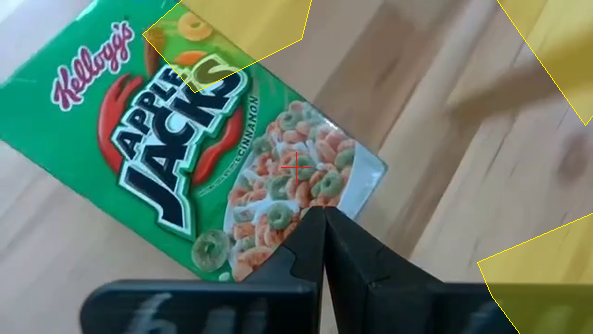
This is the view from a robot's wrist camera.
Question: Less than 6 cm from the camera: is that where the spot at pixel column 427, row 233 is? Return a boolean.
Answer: False

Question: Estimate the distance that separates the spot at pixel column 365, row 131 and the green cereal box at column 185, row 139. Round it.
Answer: 8 cm

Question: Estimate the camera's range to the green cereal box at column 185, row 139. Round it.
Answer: 13 cm

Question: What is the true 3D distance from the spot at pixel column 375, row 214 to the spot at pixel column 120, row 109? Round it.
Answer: 12 cm

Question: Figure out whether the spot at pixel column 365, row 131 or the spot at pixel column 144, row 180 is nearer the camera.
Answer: The spot at pixel column 144, row 180

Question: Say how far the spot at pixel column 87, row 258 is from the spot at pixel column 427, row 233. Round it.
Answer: 15 cm

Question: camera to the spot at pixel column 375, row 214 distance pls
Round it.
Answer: 14 cm

